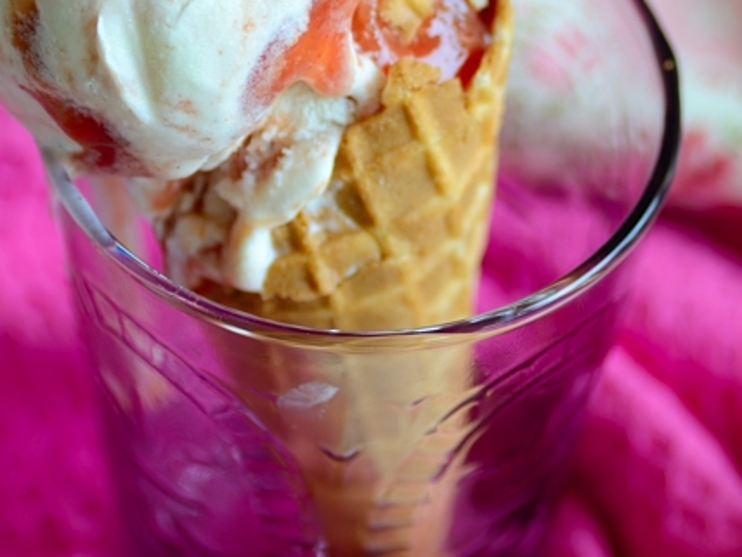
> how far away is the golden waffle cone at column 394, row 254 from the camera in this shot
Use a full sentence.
The z-distance from the camera to the golden waffle cone at column 394, row 254 is 0.275m.
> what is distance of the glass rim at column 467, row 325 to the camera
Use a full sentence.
The depth of the glass rim at column 467, row 325 is 0.253m.
